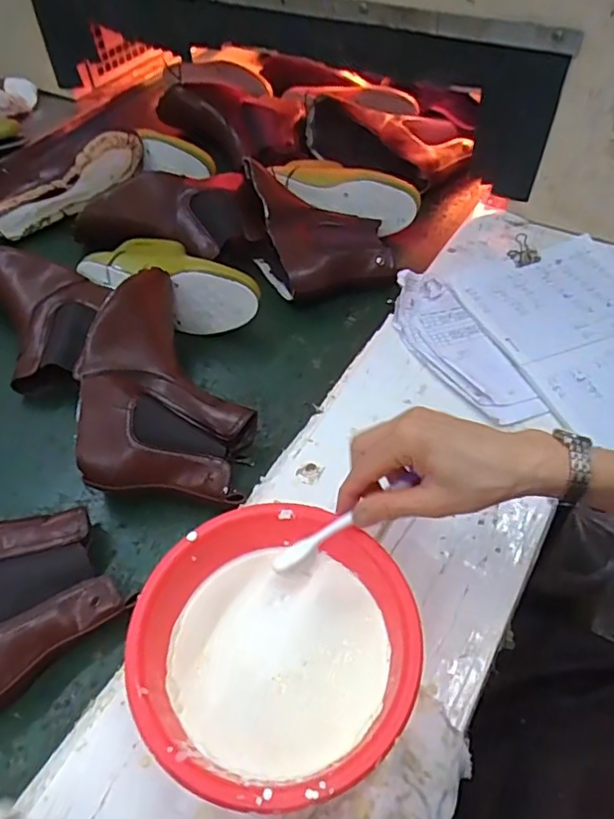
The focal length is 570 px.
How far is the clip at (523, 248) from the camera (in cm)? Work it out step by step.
Edges: (517, 234), (536, 263)
Physical size ~ 4.4 cm
Size in pixels = sqrt((536 - 517)**2 + (263 - 234)**2) = 35 px
Distance from the camera = focal length * physical size / size in pixels = 570 * 4.4 / 35 = 71.7 cm
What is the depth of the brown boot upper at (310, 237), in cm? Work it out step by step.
Edges: (246, 179), (393, 253)
Physical size ~ 21.8 cm
Size in pixels = sqrt((393 - 246)**2 + (253 - 179)**2) = 165 px
Distance from the camera = focal length * physical size / size in pixels = 570 * 21.8 / 165 = 75.3 cm
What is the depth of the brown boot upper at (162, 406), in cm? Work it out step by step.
Edges: (156, 268), (156, 489)
Physical size ~ 23.0 cm
Size in pixels = 489 - 268 = 221 px
Distance from the camera = focal length * physical size / size in pixels = 570 * 23.0 / 221 = 59.3 cm
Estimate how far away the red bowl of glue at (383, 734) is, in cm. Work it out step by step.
Edges: (273, 502), (273, 813)
Physical size ~ 22.4 cm
Size in pixels = 813 - 502 = 311 px
Distance from the camera = focal length * physical size / size in pixels = 570 * 22.4 / 311 = 41.1 cm
